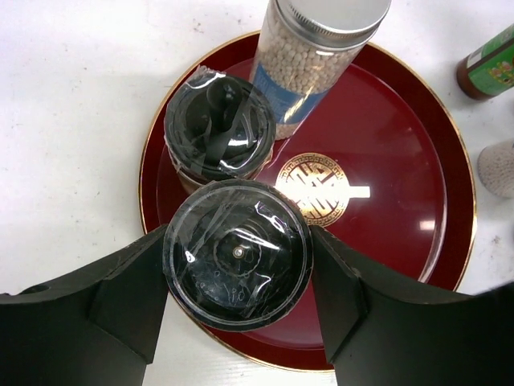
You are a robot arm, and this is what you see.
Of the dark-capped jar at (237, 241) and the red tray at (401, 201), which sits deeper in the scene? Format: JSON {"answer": "red tray"}
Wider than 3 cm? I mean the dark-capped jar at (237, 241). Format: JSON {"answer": true}
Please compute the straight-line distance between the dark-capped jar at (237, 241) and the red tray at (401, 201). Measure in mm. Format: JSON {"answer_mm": 230}
